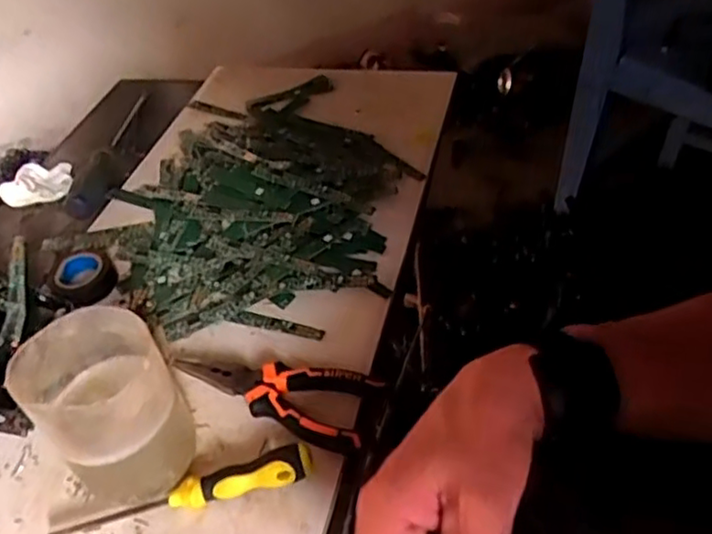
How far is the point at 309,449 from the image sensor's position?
40.4cm

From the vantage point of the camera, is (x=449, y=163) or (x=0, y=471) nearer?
(x=0, y=471)

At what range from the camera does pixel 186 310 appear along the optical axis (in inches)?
19.91

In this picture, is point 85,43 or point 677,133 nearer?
point 677,133

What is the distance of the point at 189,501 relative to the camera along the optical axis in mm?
385

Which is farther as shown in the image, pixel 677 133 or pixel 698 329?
pixel 677 133

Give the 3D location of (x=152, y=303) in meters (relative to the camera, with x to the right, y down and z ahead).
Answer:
(-0.161, 0.029, 0.515)

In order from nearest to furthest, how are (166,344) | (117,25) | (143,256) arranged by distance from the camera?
1. (166,344)
2. (143,256)
3. (117,25)

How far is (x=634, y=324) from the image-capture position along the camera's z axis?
1.095ft

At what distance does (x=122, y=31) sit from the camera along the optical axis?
1284mm

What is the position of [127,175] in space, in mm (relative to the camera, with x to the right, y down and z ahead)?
(-230, -92, 656)

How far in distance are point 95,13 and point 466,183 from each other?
767mm

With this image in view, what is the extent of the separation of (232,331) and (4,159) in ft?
3.331

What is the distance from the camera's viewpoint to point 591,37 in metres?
0.680

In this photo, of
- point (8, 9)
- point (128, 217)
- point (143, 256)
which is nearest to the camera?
point (143, 256)

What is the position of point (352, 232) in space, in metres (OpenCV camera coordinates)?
(-0.003, -0.029, 0.541)

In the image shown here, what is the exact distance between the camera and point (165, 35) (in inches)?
53.30

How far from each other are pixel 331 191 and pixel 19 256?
255mm

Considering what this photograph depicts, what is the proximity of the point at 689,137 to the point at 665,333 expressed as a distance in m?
0.773

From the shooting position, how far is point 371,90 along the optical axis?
67.3 centimetres

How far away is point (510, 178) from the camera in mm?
1133

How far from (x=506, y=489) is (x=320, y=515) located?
14.3 cm

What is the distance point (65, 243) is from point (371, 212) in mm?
274
